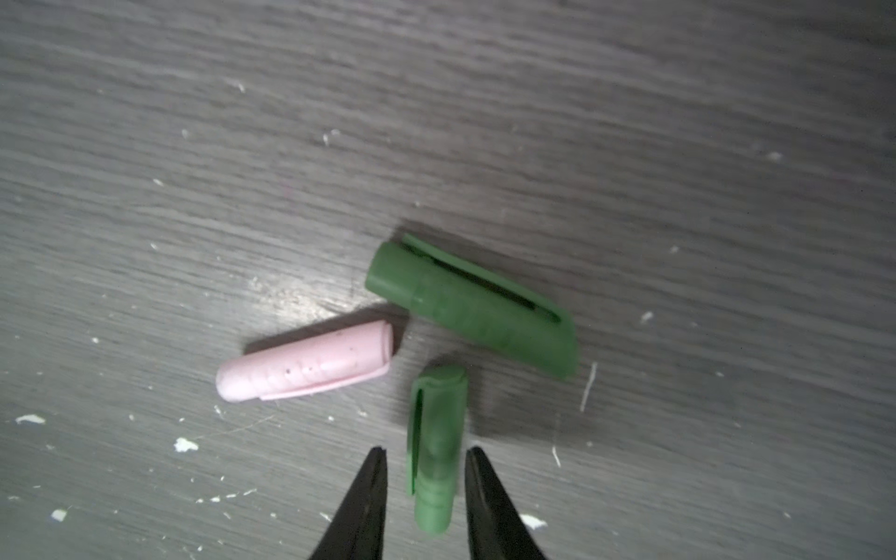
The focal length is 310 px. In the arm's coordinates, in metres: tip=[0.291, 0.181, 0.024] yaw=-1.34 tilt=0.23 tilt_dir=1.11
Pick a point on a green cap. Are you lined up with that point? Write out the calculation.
Green cap: at (440, 386)
Going straight down, the gripper lands at: (425, 456)
Offset right in the image ≈ 0.003 m
Offset up in the image ≈ 0.023 m
Image right, in the arm's axes = (cos(yaw), sin(yaw)) = (cos(-1.34), sin(-1.34)) = (0.229, -0.973)
Image up, in the arm's axes = (-sin(yaw), cos(yaw)) = (0.973, 0.229)
Move = offset right × image right + offset up × image up = 0.003 × (0.229, -0.973) + 0.023 × (0.973, 0.229) = (0.023, 0.002) m
New position = tip + move = (0.291, 0.181) + (0.023, 0.002) = (0.314, 0.183) m
Distance to move = √(0.023² + 0.002²) = 0.023 m
Lined up (within 0.02 m)? 0.023 ≥ 0.02, so no
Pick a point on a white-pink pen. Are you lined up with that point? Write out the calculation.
White-pink pen: at (346, 356)
Going straight down, the gripper lands at: (425, 456)
Offset right in the image ≈ -0.022 m
Offset up in the image ≈ 0.033 m
Image right, in the arm's axes = (cos(yaw), sin(yaw)) = (cos(-1.34), sin(-1.34)) = (0.229, -0.973)
Image up, in the arm's axes = (-sin(yaw), cos(yaw)) = (0.973, 0.229)
Move = offset right × image right + offset up × image up = -0.022 × (0.229, -0.973) + 0.033 × (0.973, 0.229) = (0.027, 0.029) m
New position = tip + move = (0.291, 0.181) + (0.027, 0.029) = (0.318, 0.210) m
Distance to move = √(0.027² + 0.029²) = 0.040 m
Lined up (within 0.02 m)? 0.040 ≥ 0.02, so no
